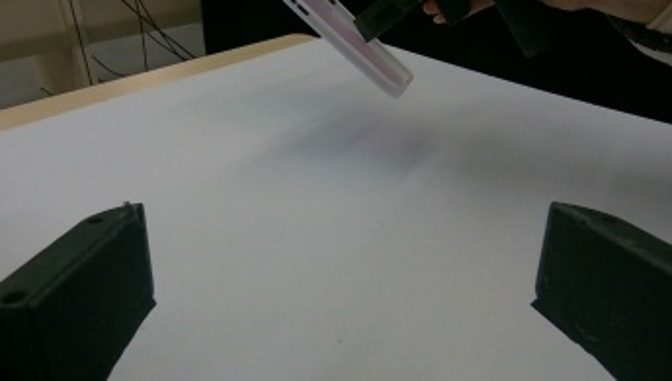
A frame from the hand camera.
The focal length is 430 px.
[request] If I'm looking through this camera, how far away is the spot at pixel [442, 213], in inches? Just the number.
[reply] 13.0
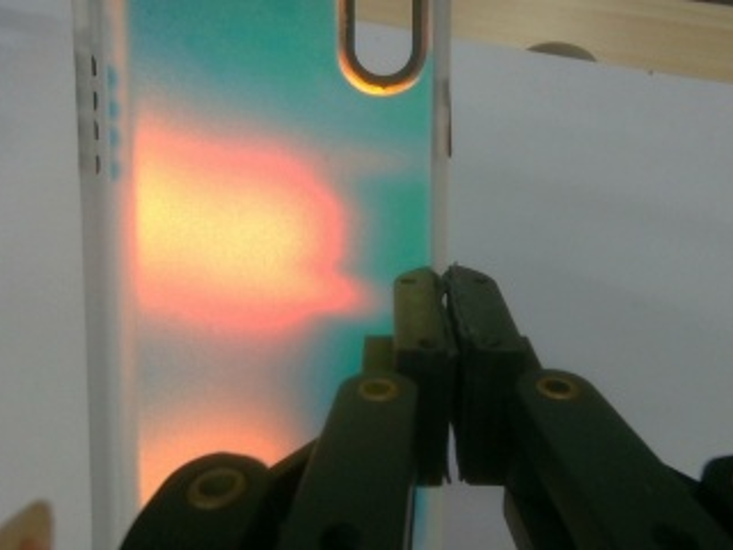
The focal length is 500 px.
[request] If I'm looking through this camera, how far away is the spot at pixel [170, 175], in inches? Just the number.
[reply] 3.9
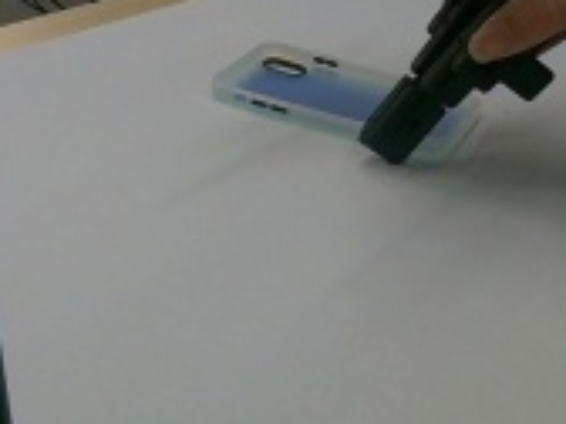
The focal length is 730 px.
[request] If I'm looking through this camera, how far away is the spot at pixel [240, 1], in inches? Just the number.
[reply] 23.9
